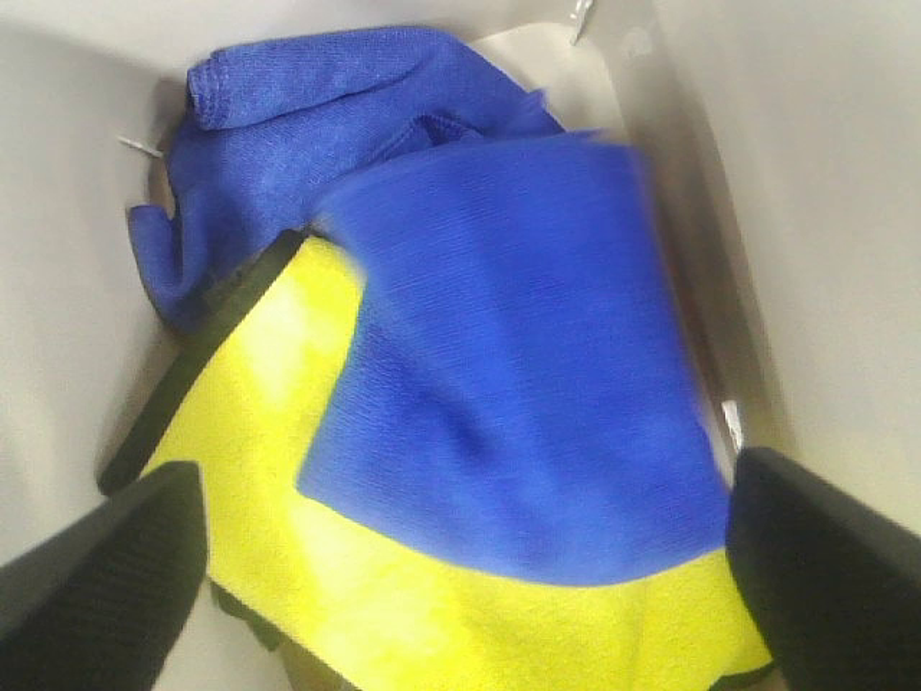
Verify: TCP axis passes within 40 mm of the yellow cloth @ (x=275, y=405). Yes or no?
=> No
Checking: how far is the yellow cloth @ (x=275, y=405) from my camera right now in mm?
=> 265
